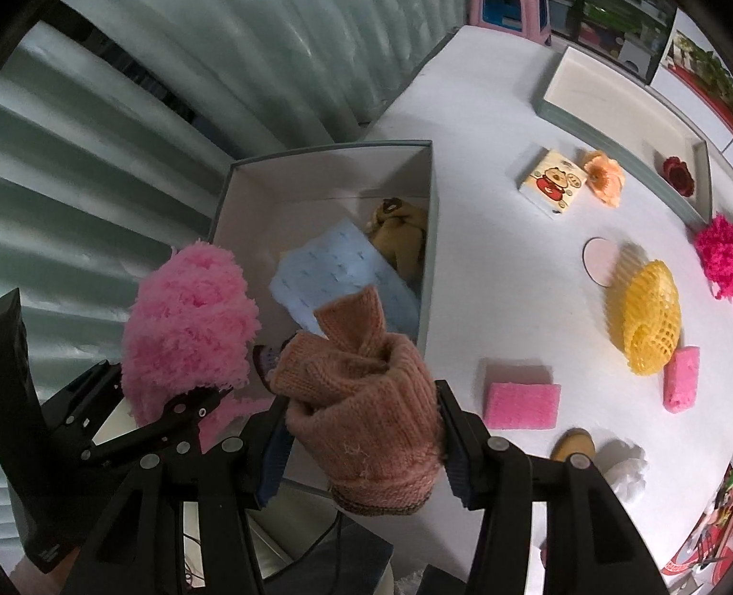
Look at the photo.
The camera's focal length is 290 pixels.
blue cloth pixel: <333, 270>
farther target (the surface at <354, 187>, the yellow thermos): No yellow thermos visible.
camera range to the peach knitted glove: 7.8 cm.
